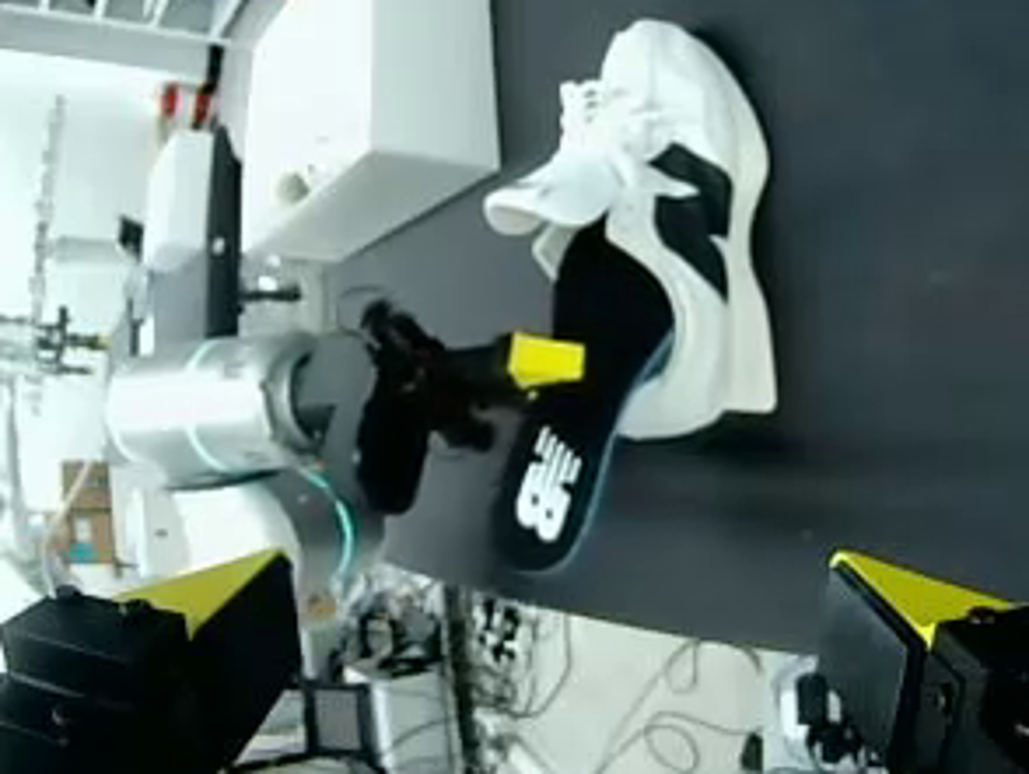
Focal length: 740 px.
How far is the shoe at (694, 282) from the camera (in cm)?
49.1
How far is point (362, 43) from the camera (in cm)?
62.9
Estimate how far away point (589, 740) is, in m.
1.62
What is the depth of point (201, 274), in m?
1.68
